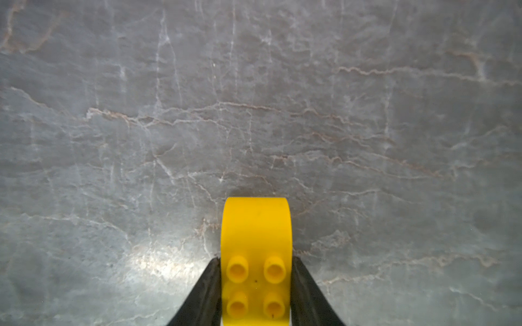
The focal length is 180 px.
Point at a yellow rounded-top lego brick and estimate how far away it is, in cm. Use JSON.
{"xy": [256, 228], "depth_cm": 8.2}
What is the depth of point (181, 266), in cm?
10.2
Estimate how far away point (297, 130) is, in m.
0.092
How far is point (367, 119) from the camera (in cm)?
9.2
